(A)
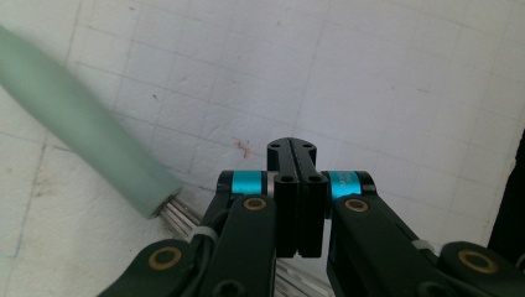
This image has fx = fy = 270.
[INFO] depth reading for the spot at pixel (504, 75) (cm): 14.6
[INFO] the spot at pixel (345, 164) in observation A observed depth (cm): 14.5
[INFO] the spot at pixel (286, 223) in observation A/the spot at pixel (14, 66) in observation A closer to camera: spot at pixel (286, 223) in observation A
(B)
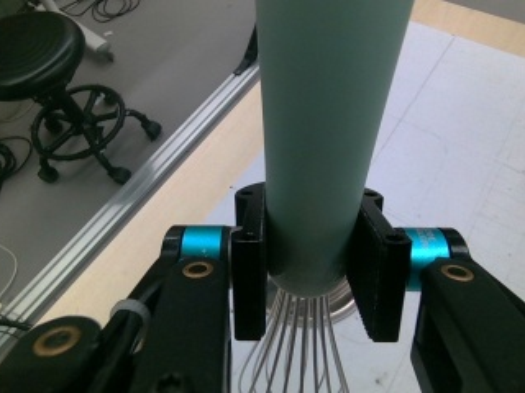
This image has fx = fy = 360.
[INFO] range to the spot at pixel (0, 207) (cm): 127.7
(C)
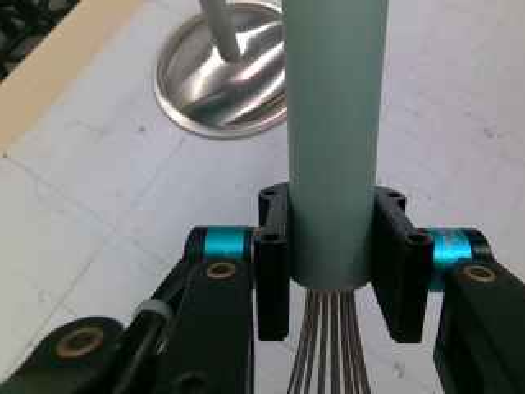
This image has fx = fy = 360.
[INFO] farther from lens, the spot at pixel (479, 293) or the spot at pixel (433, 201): spot at pixel (433, 201)
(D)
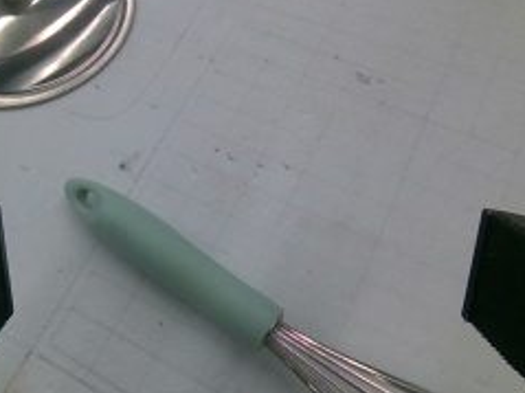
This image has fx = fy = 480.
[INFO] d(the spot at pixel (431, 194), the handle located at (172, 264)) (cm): 13.7
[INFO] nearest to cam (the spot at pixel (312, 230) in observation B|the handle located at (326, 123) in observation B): handle located at (326, 123) in observation B
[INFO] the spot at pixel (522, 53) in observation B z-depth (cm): 51.3
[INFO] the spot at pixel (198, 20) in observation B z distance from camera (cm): 165.0
